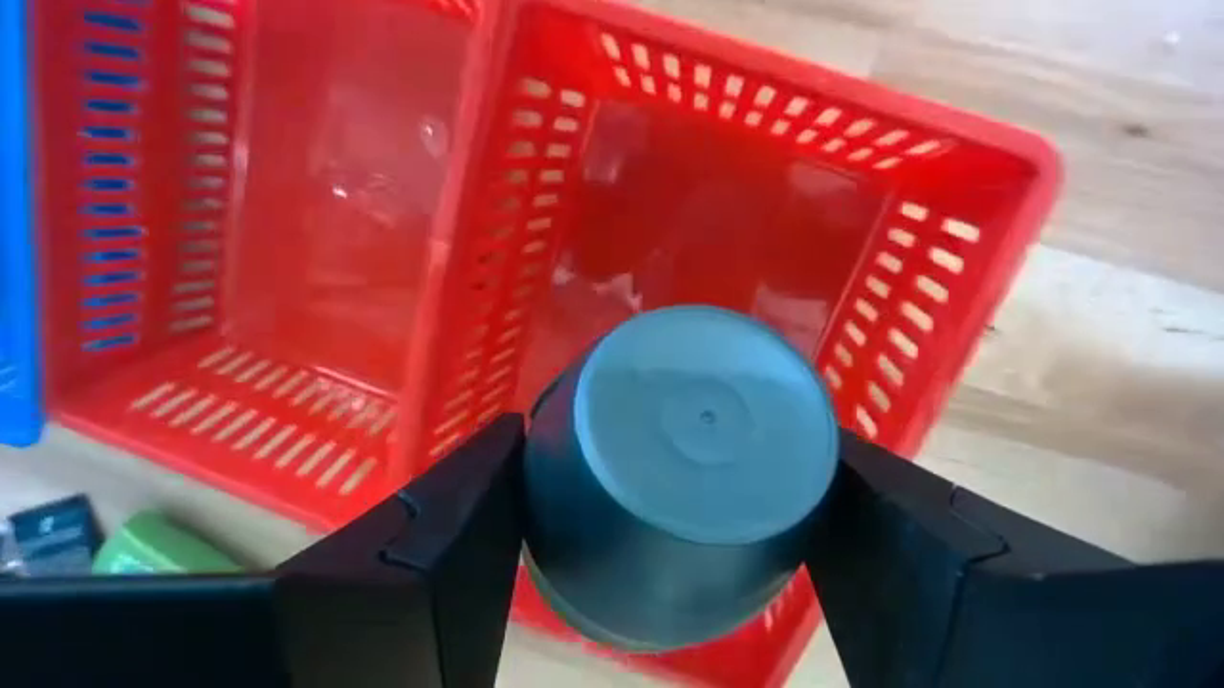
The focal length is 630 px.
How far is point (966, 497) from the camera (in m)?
0.07
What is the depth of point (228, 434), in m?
0.19
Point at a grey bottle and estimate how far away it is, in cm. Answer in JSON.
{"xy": [681, 474], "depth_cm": 7.3}
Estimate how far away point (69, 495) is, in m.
0.27
